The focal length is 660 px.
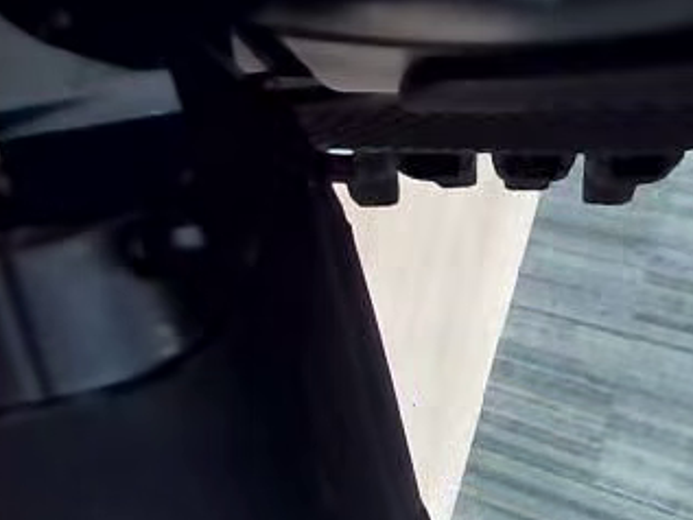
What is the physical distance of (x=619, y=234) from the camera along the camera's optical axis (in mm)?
590

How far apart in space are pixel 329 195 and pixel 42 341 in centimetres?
3.1

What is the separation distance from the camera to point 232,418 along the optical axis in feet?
0.16

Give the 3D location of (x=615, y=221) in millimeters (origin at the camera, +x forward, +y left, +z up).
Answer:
(594, -250, 36)

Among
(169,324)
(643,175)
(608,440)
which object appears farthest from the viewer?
(608,440)

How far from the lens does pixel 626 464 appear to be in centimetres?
54.7

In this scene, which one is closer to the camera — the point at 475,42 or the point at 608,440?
the point at 475,42

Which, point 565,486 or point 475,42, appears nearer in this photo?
point 475,42

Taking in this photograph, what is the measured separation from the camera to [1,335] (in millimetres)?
44

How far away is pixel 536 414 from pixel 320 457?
583 millimetres

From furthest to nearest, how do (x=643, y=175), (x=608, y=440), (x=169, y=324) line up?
(x=608, y=440) > (x=643, y=175) > (x=169, y=324)

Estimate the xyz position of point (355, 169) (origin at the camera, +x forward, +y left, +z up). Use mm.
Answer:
(95, -1, 13)

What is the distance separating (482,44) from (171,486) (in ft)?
0.13

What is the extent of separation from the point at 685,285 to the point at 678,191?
0.09 m

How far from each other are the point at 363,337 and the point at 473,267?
1.743 ft

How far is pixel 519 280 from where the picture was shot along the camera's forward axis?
628 millimetres

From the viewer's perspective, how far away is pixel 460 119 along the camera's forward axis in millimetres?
71

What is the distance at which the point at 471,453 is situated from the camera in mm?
618

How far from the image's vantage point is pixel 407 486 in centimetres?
7.4

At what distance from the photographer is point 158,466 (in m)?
0.05

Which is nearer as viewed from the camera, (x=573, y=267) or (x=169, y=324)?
(x=169, y=324)

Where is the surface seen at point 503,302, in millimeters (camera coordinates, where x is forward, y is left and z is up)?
(622, -152, -41)
